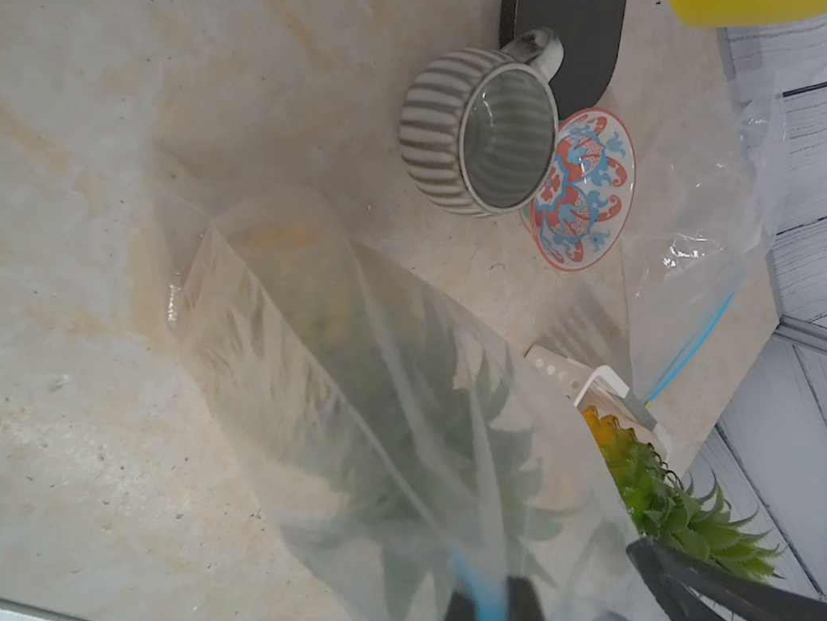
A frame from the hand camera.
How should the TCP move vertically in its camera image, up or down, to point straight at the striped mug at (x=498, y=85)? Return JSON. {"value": "up"}
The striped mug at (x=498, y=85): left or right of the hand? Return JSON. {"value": "right"}
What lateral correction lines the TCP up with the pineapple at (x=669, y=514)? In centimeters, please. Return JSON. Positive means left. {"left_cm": -16.6}
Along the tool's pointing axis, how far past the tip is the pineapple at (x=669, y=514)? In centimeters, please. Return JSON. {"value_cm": 27.1}
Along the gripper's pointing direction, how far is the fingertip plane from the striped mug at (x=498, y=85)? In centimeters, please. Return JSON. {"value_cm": 29.4}
